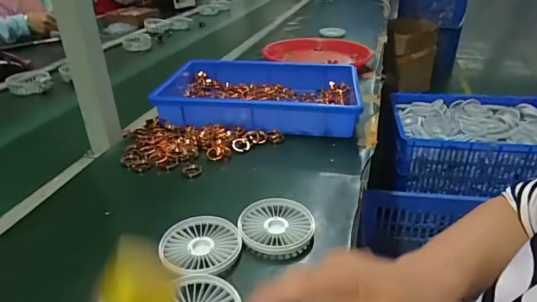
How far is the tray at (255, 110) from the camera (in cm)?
75.1
